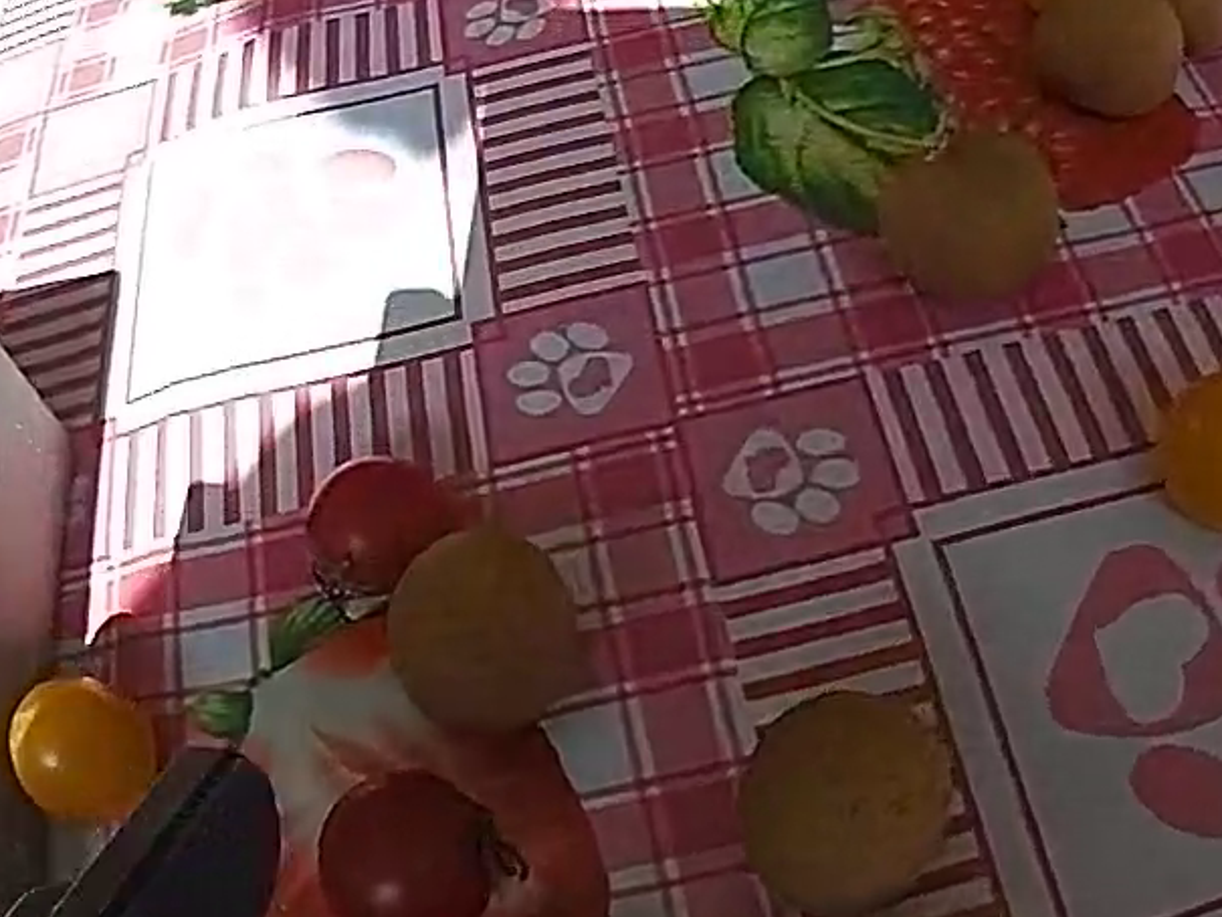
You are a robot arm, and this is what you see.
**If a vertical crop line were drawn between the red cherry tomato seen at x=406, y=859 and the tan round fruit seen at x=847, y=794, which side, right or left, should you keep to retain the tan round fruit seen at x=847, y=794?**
right

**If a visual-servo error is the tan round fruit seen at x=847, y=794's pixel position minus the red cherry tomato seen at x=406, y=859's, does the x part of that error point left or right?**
right

